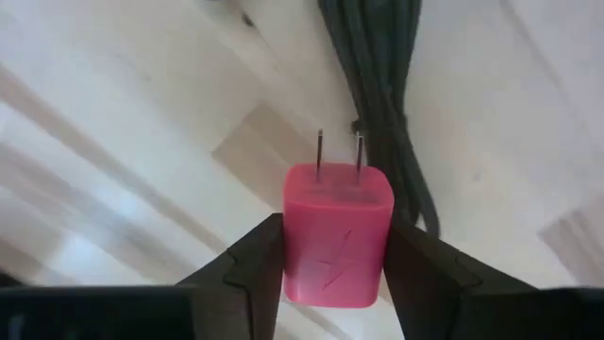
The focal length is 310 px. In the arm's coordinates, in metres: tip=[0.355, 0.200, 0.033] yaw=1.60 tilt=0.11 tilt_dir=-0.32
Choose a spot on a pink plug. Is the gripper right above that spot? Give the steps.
Pink plug: pixel (338, 197)
Spot straight below the gripper: (333, 223)
Gap right in the picture ~ 0.001 m
Gap up in the picture ~ 0.019 m
Picture right, in the arm's axes = (cos(yaw), sin(yaw)) = (cos(1.60), sin(1.60)) = (-0.029, 1.000)
Picture up, in the arm's axes = (-sin(yaw), cos(yaw)) = (-1.000, -0.029)
Move = gap right * picture right + gap up * picture up = 0.001 * (-0.029, 1.000) + 0.019 * (-1.000, -0.029) = (-0.019, 0.000) m
Target = tip + move = (0.355, 0.200) + (-0.019, 0.000) = (0.336, 0.200) m
Length of the move = sqrt((-0.019)**2 + 0.000**2) = 0.019 m
Lined up (within 0.02 m)? 0.019 < 0.02, so yes
